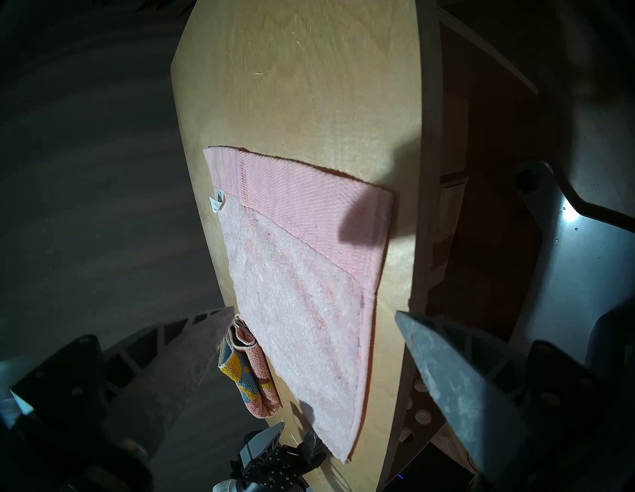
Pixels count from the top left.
quick check: pixel 179,204 or pixel 430,187 closer to cam?
pixel 430,187
Find the distance between pixel 111,93 and pixel 363,106. Answer in cm. Leave out the unit.
112.3
Is pixel 111,93 at a shallower depth than pixel 363,106?
No.
Pixel 333,268 is how far from pixel 272,34? Answer in cm. Leave out the unit.
16.8
How far is it from pixel 411,231 over to pixel 430,187? Answer in cm. Leave out the unit.
2.1
